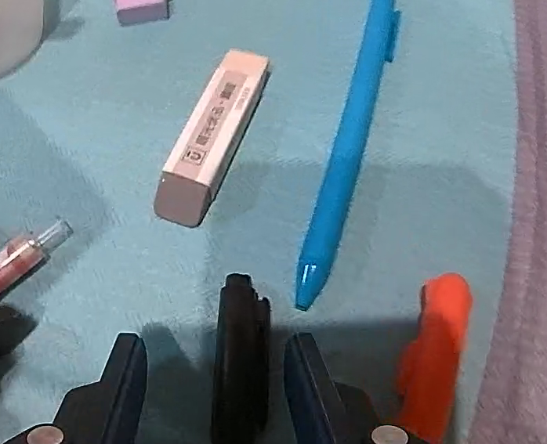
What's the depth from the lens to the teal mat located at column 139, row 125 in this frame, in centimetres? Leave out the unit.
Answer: 15.9
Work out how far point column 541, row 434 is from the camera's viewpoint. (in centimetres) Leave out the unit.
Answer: 12.1
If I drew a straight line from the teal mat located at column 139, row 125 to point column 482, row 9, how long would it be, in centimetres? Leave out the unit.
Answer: 15.9
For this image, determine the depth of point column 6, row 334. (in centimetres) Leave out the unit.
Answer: 11.8
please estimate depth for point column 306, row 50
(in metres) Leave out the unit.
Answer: 0.175
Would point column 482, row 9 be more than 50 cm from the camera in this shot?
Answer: No
